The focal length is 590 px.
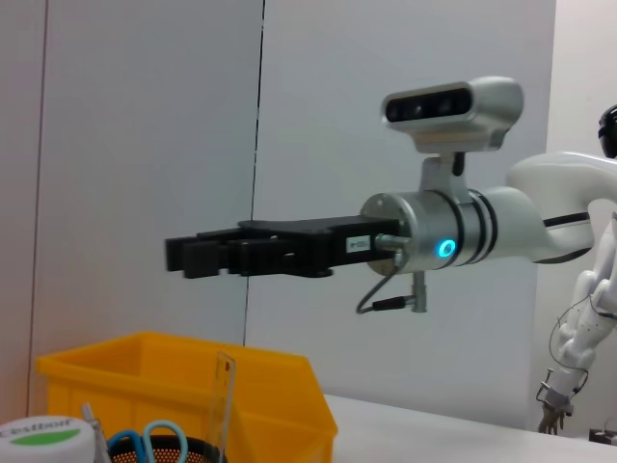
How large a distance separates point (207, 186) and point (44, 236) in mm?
269

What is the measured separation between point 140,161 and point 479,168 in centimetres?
43.0

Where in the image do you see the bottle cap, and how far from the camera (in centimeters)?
(43, 432), 18.4 centimeters

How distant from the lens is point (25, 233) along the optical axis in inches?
19.31

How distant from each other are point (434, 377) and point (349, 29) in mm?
491

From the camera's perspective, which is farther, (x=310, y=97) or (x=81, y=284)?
(x=310, y=97)

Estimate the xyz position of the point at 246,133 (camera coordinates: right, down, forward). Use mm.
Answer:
(-80, -144, 840)

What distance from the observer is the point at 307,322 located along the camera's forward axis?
85.1 cm

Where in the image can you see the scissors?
(146,443)

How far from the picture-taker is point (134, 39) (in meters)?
0.600

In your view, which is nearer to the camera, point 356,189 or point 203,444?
point 203,444

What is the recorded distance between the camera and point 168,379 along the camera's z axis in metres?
0.580

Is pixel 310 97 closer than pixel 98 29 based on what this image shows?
No

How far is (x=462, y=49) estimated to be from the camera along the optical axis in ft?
2.540

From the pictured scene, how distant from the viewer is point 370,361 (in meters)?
0.822

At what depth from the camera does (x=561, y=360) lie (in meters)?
1.835

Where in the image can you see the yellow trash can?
[194, 387]

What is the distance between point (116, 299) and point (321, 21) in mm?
483

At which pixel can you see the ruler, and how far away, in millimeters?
[224, 399], 347 millimeters

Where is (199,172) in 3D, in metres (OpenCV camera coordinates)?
(-0.128, -0.077, 0.731)

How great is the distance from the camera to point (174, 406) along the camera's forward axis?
0.431 meters
